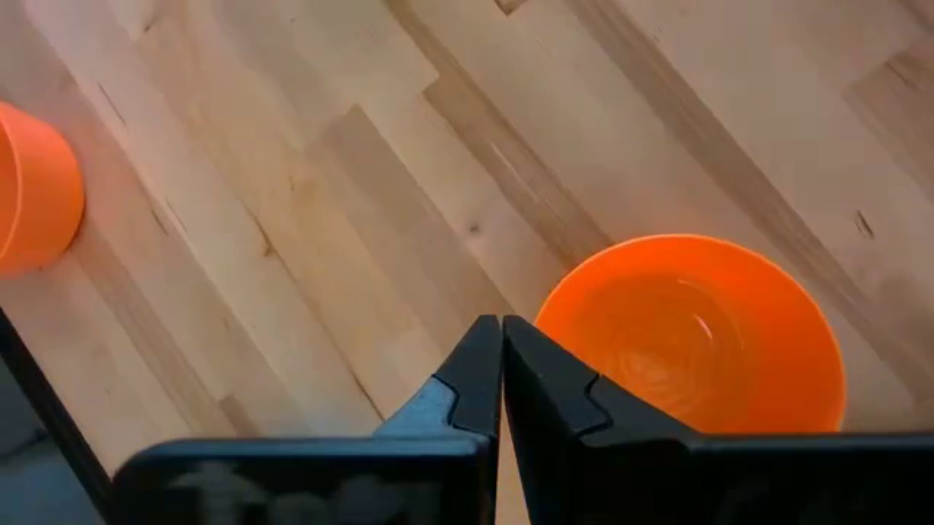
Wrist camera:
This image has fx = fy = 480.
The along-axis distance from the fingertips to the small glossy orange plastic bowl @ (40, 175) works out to 162 mm.
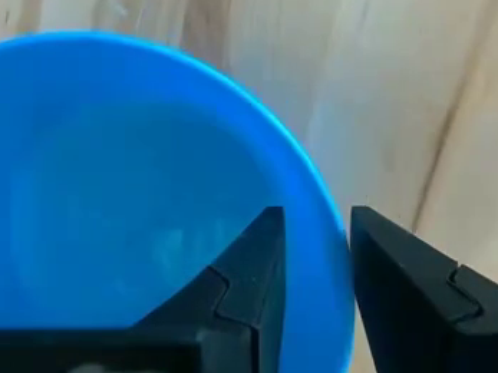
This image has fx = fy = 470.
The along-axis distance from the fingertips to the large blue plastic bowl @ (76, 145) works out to 34 mm.
